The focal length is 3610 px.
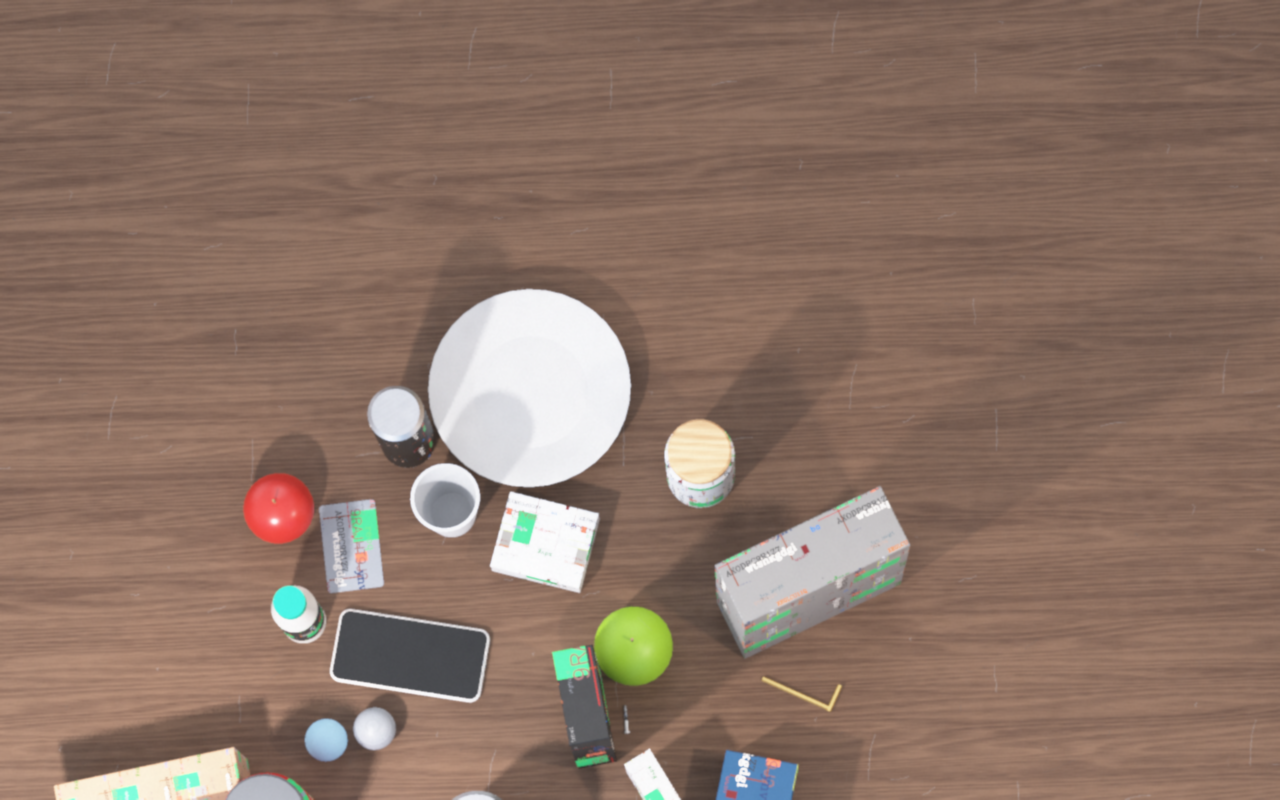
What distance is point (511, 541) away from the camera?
3.445 meters

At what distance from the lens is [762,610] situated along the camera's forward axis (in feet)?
10.621

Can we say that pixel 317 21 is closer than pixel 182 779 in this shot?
No

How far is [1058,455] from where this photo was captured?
136.88 inches

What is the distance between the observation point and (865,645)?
3442mm

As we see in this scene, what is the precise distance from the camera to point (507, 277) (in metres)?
3.531

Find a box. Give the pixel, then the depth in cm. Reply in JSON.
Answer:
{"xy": [811, 572], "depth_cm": 324.3}

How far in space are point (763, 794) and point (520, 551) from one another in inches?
13.02

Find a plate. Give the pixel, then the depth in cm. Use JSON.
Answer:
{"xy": [529, 388], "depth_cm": 350.2}

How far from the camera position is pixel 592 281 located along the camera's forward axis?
352.8 centimetres

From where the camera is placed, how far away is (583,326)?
350.2 cm

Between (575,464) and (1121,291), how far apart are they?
558mm

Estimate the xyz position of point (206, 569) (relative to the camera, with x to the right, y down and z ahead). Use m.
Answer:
(-0.418, 0.163, 3.477)

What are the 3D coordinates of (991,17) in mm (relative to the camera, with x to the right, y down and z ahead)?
(348, -379, 3574)

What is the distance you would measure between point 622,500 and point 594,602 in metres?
0.103

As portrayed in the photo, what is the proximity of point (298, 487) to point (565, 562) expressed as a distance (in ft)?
0.868

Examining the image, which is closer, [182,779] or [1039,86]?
[182,779]

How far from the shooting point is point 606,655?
3.389 meters
